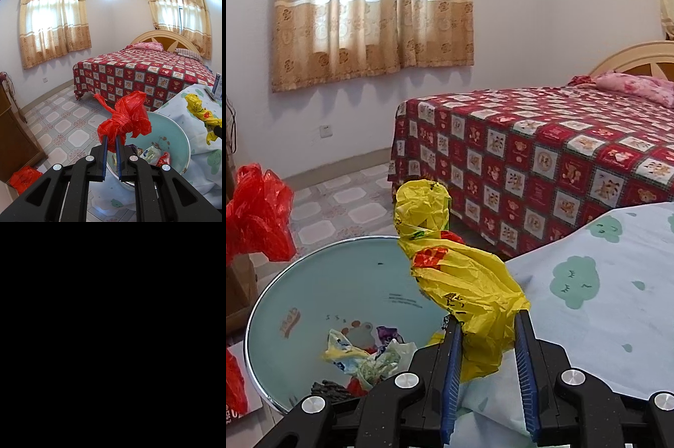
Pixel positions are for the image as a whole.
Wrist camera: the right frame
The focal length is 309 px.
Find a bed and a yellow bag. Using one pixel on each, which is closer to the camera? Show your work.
Bed: pixel (589, 157), depth ~ 68.1 cm
Yellow bag: pixel (460, 284), depth ~ 12.8 cm
Compare the depths: 12.8 < 68.1
Closer to the camera: yellow bag
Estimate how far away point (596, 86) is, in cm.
201.8
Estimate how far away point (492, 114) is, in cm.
92.7
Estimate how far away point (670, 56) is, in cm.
182.0
